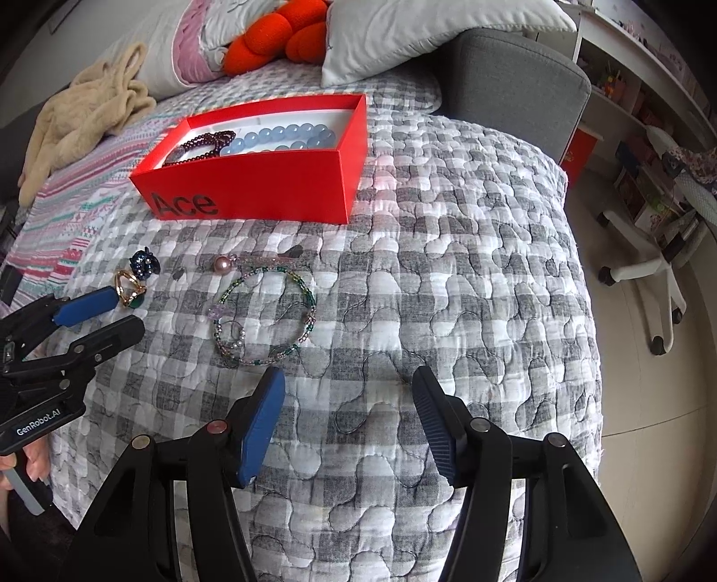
> How far would I have to move to get from point (360, 330) to point (333, 162) in a straight line in inches? Format: JSON
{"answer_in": 3.5}
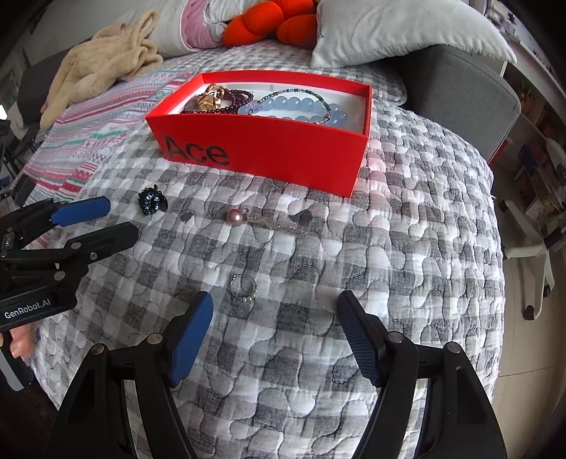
> How far would I have to move to get from the pearl pin at (235, 214) to the grey checked quilt at (406, 247) in a straight line in inches? Format: JSON
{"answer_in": 4.8}
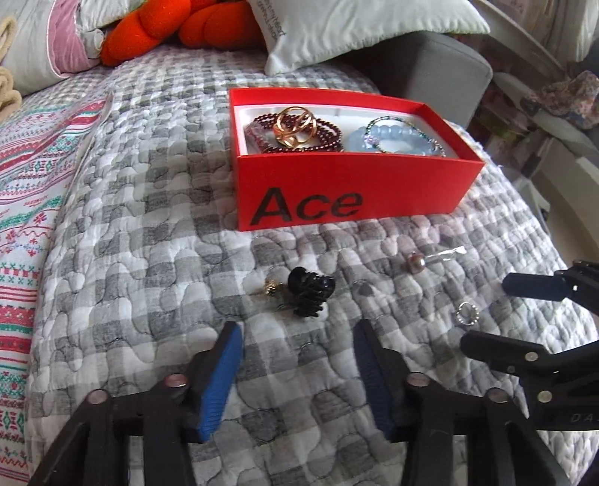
> How far would I have to move to get from the black flower brooch at (310, 294) to the orange knot cushion at (179, 29) in a straight line in inches? Format: JSON
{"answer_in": 27.3}
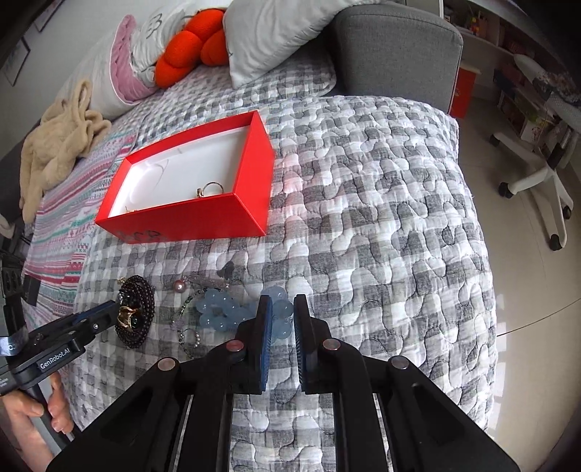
> How far would I have to move to get from point (168, 362) to point (361, 69) in a straight line in inches? Format: JSON
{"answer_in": 14.3}
